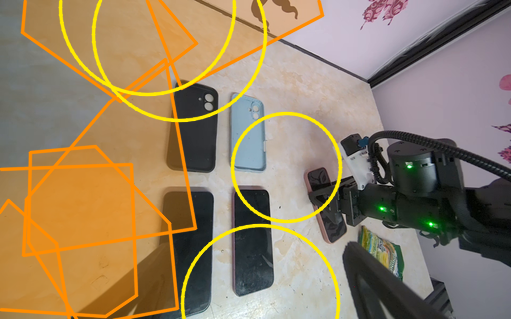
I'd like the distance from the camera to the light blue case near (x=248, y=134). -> Roughly 359 mm
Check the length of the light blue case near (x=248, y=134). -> Roughly 152 mm
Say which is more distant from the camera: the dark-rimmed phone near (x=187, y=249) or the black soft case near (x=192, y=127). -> The black soft case
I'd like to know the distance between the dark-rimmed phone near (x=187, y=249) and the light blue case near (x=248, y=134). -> Roughly 208 mm
